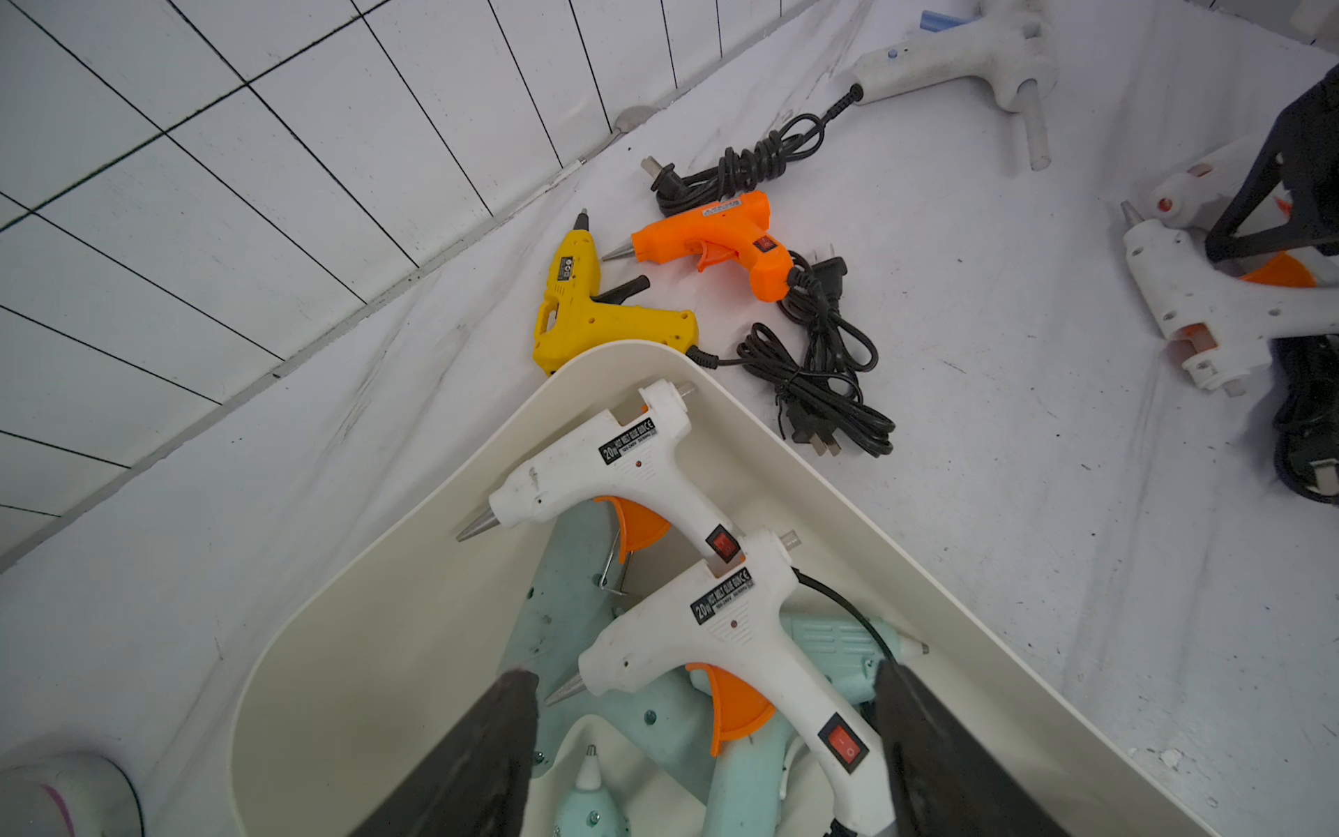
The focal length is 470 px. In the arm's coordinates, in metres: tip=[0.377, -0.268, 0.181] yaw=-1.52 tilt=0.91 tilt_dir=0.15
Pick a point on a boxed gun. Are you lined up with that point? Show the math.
Boxed gun: at (651, 646)
Where the gripper would land if lowered vertically: (720, 667)
Gap right in the image ≈ -0.028 m
Gap up in the image ≈ 0.007 m
Image right, in the arm's axes = (cos(yaw), sin(yaw)) = (cos(-1.52), sin(-1.52)) = (0.051, -0.999)
Image up, in the arm's axes = (-sin(yaw), cos(yaw)) = (0.999, 0.051)
Move = gap right · image right + gap up · image up = -0.028 · (0.051, -0.999) + 0.007 · (0.999, 0.051) = (0.006, 0.028) m
Goal = tip + move = (0.377, -0.268) + (0.006, 0.028) = (0.383, -0.240) m
Length of the move = √(0.006² + 0.028²) = 0.029 m
Lined up (within 0.02 m)? 0.029 ≥ 0.02, so no
